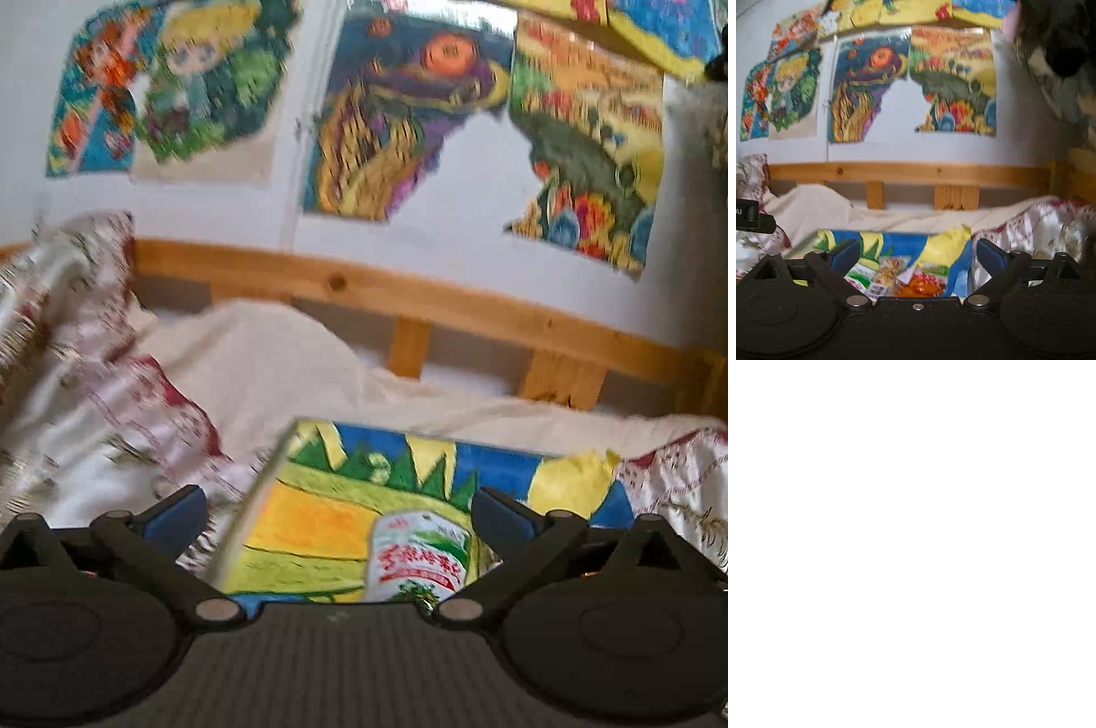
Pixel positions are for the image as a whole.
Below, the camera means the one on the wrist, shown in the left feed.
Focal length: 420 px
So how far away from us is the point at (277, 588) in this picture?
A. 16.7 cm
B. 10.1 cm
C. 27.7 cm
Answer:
C.
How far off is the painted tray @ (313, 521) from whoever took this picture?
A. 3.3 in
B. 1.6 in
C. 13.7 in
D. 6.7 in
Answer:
C.
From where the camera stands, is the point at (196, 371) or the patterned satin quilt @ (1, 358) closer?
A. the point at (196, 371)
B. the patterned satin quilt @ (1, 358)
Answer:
B.
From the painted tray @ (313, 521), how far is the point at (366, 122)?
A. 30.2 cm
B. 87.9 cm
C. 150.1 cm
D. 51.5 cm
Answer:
D.
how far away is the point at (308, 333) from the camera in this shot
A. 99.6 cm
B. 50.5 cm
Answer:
B.
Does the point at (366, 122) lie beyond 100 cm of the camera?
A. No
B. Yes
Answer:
A.
